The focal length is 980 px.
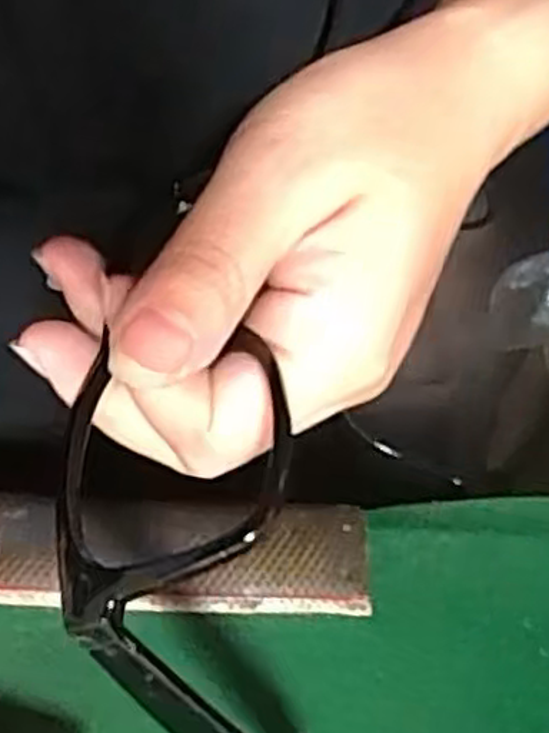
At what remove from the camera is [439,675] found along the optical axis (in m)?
0.279

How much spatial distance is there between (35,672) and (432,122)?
0.175 meters

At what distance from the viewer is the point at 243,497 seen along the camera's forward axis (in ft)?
0.935

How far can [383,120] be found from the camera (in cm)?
19.7

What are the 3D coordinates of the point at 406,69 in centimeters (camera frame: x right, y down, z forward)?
(2.7, -6.1, 20.7)

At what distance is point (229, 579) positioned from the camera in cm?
27.7

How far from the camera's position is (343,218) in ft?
0.626

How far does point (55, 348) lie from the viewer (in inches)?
8.08

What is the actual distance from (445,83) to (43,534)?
0.533 feet

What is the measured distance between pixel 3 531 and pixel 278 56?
5.95 inches

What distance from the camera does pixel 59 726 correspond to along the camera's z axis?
25.4cm

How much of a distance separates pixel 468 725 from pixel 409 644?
26 millimetres

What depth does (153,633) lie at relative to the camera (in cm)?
26.5

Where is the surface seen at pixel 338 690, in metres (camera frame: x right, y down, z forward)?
(0.017, 0.090, 0.272)

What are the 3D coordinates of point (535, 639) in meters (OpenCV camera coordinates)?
(0.074, 0.078, 0.287)

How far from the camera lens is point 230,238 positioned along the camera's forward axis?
0.601 ft
